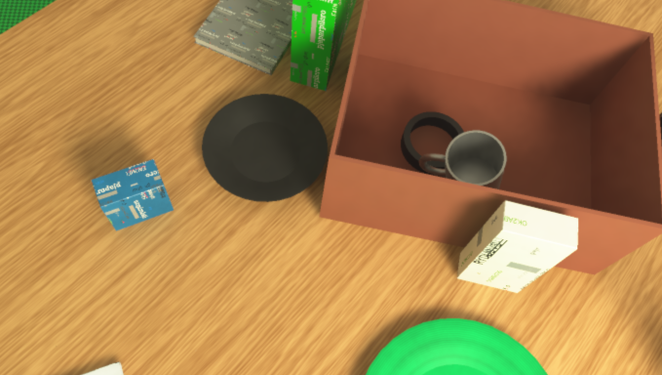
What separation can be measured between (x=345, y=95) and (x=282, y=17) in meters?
0.31

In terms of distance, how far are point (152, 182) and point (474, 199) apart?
0.40 m

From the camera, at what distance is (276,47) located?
907 millimetres

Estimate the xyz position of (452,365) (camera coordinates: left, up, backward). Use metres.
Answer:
(-0.156, -0.228, -0.720)

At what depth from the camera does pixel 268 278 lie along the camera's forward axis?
2.479 feet

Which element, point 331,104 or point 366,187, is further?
point 331,104

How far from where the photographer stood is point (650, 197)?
0.69 m

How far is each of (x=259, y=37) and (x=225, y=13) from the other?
2.83 inches

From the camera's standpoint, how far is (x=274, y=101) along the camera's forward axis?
85.9 centimetres

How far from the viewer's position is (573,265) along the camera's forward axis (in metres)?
0.78

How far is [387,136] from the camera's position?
0.87 meters

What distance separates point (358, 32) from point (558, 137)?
38.0 cm

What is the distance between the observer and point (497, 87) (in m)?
0.93

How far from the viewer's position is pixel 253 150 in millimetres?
834

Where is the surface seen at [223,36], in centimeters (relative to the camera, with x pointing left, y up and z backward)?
(16.8, 23.6, -90.8)
